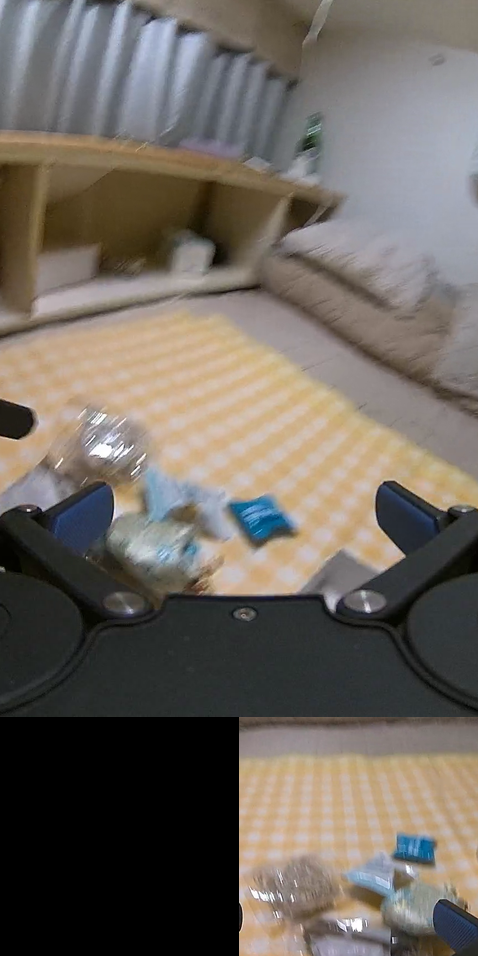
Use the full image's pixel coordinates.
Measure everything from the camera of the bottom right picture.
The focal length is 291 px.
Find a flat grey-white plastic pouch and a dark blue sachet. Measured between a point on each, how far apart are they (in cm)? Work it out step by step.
Flat grey-white plastic pouch: pixel (350, 951), depth ≈ 23.7 cm
Dark blue sachet: pixel (415, 848), depth ≈ 41.0 cm
Offset across the image ≈ 13.0 cm
Depth offset = 41.0 - 23.7 = 17.3 cm
Straight-line distance = √(offset across the image² + depth offset²) = √(13.0² + 17.3²) = 21.6 cm
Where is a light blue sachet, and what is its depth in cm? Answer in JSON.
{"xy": [371, 877], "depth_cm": 34.6}
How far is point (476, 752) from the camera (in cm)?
68.2
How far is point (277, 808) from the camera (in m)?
0.52
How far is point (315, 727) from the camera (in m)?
0.87
